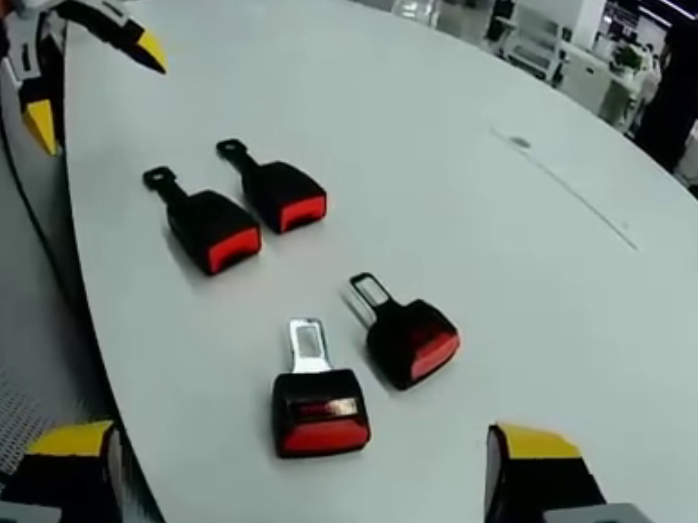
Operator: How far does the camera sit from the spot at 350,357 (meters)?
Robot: around 0.251 meters
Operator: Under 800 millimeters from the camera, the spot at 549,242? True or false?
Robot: true
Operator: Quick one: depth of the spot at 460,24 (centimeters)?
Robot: around 385.1 centimeters
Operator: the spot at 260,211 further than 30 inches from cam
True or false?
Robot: false
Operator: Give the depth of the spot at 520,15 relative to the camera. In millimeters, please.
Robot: around 2968 millimeters
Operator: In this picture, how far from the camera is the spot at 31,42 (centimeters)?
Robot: around 19.1 centimeters
